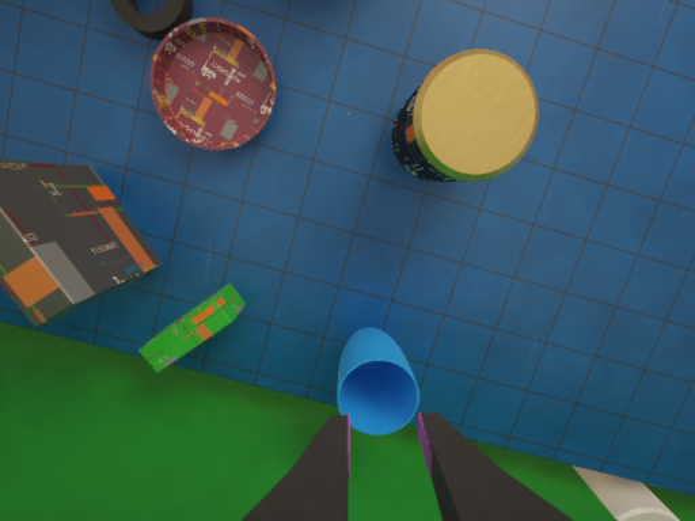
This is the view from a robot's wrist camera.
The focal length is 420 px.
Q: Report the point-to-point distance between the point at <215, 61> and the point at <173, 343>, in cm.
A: 22
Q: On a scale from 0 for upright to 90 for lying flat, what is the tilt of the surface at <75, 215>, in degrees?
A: 0
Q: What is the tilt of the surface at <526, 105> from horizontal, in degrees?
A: 0
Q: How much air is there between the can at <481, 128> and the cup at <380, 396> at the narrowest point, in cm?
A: 13
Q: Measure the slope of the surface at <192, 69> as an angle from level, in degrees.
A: 0
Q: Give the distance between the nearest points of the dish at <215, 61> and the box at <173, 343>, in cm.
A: 11
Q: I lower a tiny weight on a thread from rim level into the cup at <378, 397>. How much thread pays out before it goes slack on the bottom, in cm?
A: 9
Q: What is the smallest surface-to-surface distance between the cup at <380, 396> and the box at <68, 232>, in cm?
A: 17
